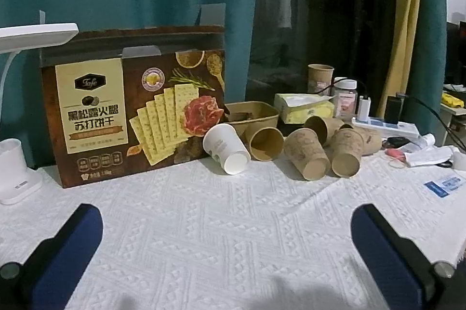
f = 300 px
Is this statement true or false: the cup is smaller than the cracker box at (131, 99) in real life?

true

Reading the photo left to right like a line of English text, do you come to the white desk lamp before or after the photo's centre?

before

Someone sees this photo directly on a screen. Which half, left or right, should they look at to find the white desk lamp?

left

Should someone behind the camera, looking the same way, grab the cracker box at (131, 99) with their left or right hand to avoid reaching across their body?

left

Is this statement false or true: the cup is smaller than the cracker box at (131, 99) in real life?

true

